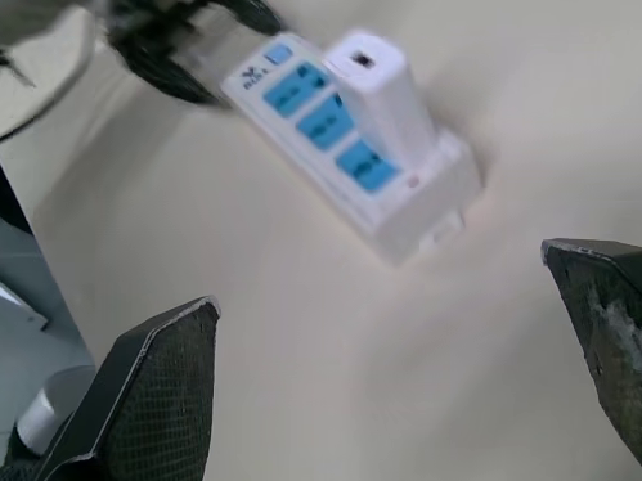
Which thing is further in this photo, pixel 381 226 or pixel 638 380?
pixel 381 226

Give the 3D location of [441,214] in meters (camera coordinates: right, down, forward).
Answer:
(0.054, -0.012, 0.226)

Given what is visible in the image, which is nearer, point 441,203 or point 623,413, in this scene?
point 623,413

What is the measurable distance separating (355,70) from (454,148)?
0.054 meters

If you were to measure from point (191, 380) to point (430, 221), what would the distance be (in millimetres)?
161

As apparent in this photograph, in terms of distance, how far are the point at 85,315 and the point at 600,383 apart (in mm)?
327

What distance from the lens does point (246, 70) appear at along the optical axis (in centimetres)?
29.5

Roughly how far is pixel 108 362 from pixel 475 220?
187 millimetres

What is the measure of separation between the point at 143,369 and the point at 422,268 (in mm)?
179

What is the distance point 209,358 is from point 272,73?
0.725 feet

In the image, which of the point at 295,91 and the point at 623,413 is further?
the point at 295,91

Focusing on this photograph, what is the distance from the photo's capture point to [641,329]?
0.068 meters

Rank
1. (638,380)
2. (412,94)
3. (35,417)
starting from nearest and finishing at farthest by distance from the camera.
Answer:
(638,380) < (412,94) < (35,417)

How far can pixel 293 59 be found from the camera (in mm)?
286

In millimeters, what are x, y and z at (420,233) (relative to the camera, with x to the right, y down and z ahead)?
(44, -3, 227)

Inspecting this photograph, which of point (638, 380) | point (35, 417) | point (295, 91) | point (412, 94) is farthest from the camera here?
point (35, 417)

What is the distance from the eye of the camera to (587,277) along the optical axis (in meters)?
0.084

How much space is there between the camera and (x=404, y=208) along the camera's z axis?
0.695 feet

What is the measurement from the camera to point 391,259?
0.234 metres

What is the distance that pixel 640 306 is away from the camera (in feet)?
0.223

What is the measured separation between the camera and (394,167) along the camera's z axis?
0.219 meters

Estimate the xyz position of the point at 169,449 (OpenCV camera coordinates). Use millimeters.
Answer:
(-22, 30, 73)

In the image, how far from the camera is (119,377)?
0.069m
